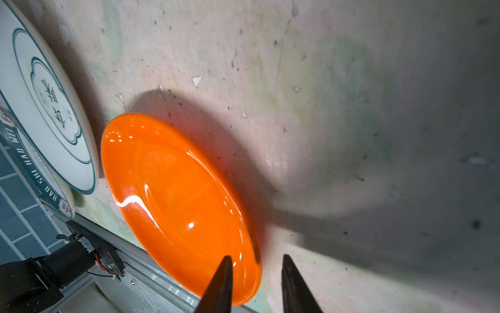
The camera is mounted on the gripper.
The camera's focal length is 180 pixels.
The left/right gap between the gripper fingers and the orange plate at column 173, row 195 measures 59 mm to the left.
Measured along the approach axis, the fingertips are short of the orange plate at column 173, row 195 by 47 mm.
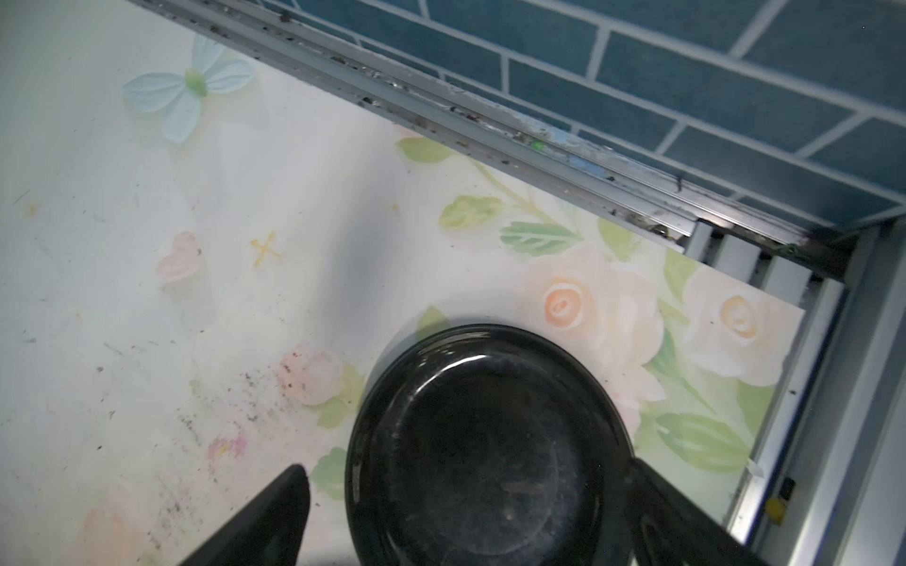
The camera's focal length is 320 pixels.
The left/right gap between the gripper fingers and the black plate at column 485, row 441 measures 16 mm to the right.
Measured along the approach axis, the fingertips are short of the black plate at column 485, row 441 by 66 mm.
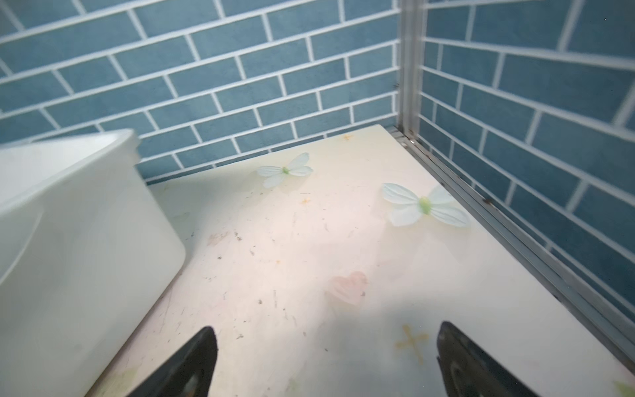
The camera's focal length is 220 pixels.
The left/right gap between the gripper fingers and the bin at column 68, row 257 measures 182 mm to the left.
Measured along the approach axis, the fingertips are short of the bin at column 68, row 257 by 69 mm.
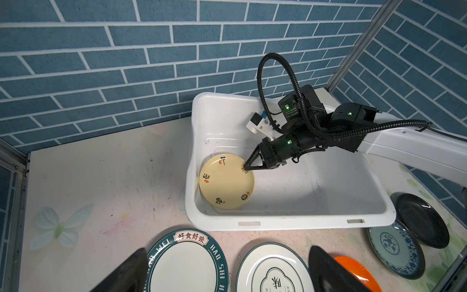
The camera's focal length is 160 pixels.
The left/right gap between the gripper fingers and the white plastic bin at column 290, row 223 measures 115 mm to the right.
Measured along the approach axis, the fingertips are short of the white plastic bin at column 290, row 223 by 147 mm.
